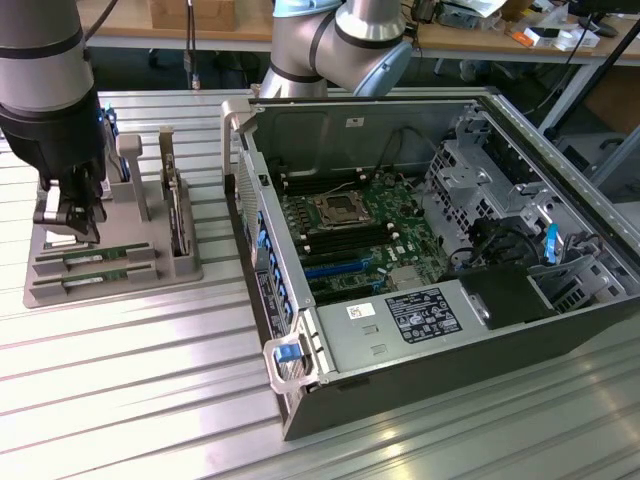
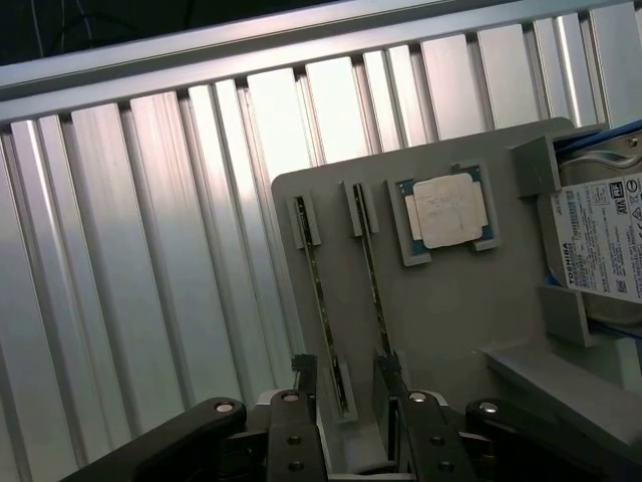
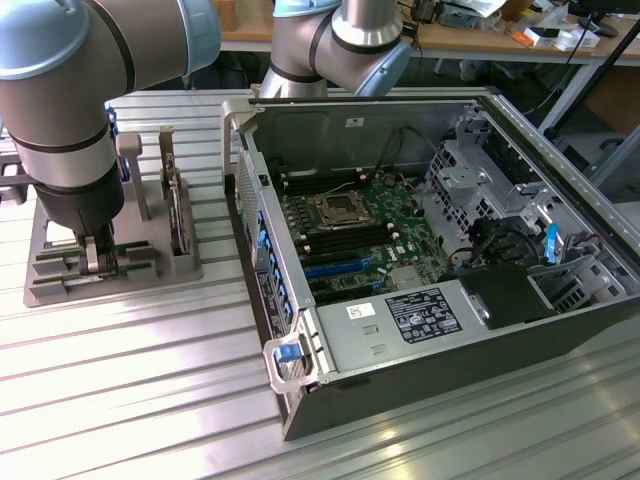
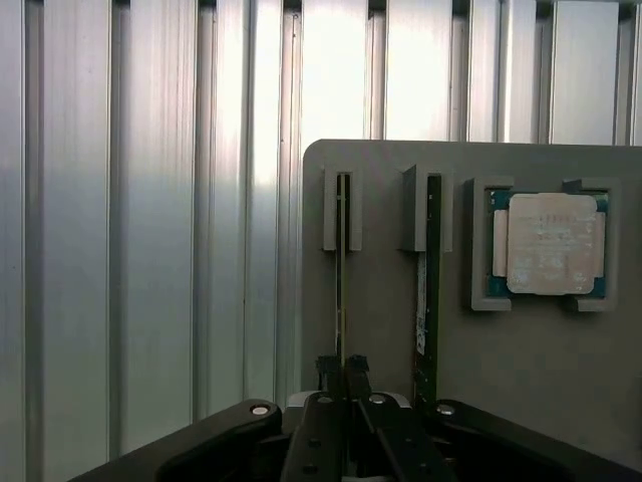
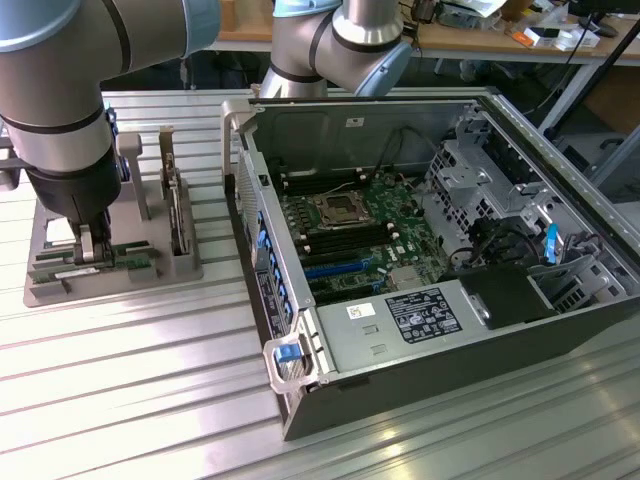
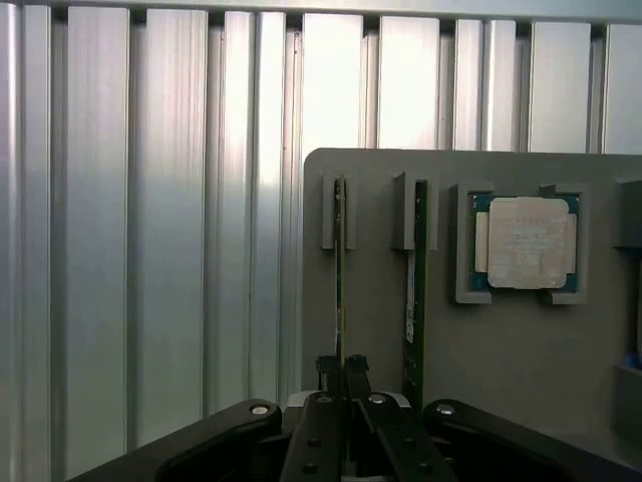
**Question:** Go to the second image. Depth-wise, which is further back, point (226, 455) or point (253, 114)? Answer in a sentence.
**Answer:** For point (226, 455) versus point (253, 114), the deeper object is point (253, 114).

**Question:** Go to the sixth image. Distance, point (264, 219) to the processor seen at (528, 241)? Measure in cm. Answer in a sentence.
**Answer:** Going straight from point (264, 219) to the processor seen at (528, 241) covers 12.9 centimeters.

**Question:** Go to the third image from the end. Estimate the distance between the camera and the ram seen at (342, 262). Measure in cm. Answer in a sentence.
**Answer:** The distance between the lens and the ram seen at (342, 262) is 15.8 centimeters.

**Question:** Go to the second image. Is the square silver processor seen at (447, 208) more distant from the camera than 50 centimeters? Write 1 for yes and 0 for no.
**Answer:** 0

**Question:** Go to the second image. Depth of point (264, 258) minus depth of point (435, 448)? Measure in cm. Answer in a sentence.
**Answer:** Compared with point (435, 448), point (264, 258) is farther from the lens by 18.7 centimeters.

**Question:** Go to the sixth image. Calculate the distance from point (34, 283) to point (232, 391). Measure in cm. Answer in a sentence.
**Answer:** The distance of point (34, 283) from point (232, 391) is about 11.7 centimeters.

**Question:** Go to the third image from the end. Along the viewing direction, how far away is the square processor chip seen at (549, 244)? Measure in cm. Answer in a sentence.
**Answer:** Along the camera's viewing axis, the square processor chip seen at (549, 244) is 16.6 centimeters out.

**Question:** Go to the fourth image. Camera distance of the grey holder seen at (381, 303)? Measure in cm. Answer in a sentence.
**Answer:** In camera coordinates, the grey holder seen at (381, 303) has a depth of 17.7 centimeters.

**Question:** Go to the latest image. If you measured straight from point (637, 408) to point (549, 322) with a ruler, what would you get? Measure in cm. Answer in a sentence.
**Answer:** A straight line from point (637, 408) to point (549, 322) would be 5.4 centimeters long.

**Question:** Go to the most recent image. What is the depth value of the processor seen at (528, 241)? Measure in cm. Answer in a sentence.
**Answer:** Along the camera's viewing axis, the processor seen at (528, 241) is 18.5 centimeters out.

